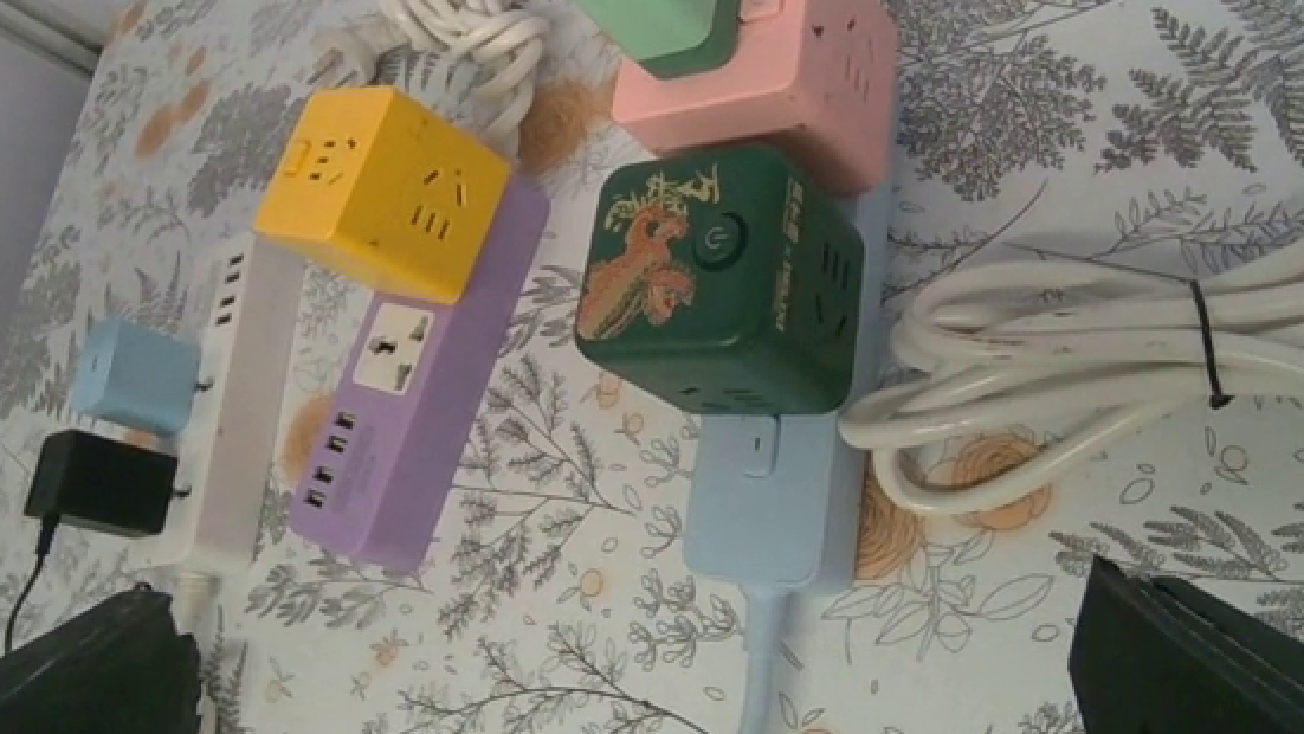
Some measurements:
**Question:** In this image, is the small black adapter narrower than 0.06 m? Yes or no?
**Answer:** Yes.

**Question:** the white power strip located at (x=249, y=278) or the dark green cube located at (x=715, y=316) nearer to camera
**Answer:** dark green cube

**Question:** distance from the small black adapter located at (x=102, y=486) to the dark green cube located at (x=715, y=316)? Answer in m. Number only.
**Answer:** 0.309

